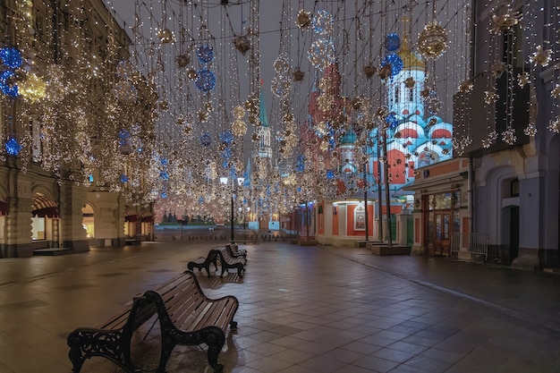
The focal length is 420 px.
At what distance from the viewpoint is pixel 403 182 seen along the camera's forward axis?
1721 inches

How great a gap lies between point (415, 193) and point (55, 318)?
71.9 feet

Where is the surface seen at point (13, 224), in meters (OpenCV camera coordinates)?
(-14.31, 2.07, 22.84)

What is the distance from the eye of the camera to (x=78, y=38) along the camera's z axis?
12766mm

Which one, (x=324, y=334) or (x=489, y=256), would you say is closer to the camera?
(x=324, y=334)

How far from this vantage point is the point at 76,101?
856 inches

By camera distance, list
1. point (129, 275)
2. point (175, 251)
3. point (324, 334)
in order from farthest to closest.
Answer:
1. point (175, 251)
2. point (129, 275)
3. point (324, 334)

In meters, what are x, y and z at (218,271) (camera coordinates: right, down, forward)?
(-2.28, 3.17, 15.83)

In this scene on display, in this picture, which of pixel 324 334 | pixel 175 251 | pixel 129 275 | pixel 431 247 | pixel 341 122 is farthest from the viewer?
pixel 175 251

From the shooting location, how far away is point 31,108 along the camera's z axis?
2231cm

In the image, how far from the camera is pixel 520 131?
1590cm

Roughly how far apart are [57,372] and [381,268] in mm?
13476

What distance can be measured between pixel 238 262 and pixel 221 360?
893cm

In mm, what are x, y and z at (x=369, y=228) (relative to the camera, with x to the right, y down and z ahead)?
(7689, 3596, 36344)

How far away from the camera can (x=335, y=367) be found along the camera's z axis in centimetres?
545

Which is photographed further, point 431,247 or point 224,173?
point 224,173

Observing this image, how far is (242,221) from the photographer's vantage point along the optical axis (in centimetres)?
7994

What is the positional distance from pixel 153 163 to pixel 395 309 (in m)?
20.5

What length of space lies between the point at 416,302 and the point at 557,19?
1156cm

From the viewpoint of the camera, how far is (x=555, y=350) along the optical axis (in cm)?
622

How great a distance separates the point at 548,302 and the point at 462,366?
5.61 metres

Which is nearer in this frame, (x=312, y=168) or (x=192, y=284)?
(x=192, y=284)

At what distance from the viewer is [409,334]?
275 inches
